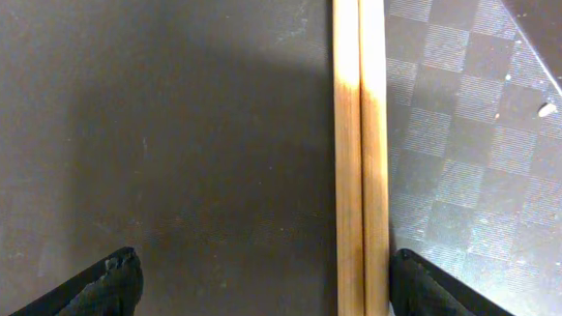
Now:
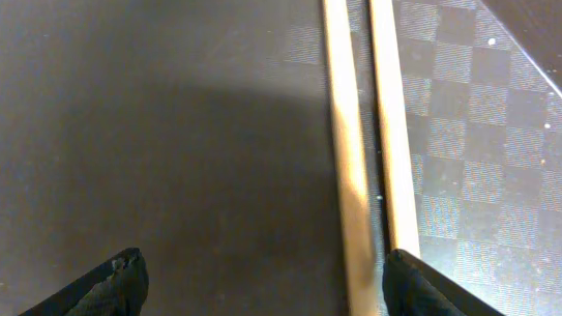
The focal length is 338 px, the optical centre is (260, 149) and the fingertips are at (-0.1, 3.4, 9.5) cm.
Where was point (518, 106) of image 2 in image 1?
[478, 52]
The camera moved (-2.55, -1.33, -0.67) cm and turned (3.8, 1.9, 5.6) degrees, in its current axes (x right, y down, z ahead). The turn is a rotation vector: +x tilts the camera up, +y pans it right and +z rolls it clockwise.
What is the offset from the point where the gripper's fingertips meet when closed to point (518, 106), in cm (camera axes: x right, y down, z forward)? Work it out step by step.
Same point in image 1: (478, 52)
Lens distortion: small
Corrected for the turn = (478, 52) rotated by (-3.8, -1.9, -5.6) degrees = (450, 58)
Parallax in x = 450 − 518 = -68 px
Pixels from centre = 450 − 260 = 190 px
Depth = (focal length × move right − pixels from centre × move ahead) ÷ parallax = (338 × (-2.55) − 190 × (-0.67)) ÷ (-68) = (-861.9 − (-127.3)) ÷ (-68) = -734.6 ÷ (-68) = 10.8 cm
Right of the camera ≈ 8.4 cm
Down from the camera ≈ -1.4 cm
Offset = (right, down, depth) − fingertips = (8.4, -1.4, 10.8) − (-0.1, 3.4, 9.5) = (8.5, -4.8, 1.3) cm
Is that point where the fingertips would close? no
